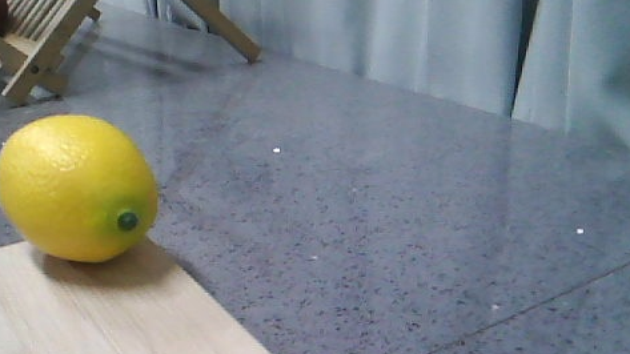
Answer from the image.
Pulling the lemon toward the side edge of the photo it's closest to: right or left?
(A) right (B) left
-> B
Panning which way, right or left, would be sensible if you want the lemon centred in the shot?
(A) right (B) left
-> B
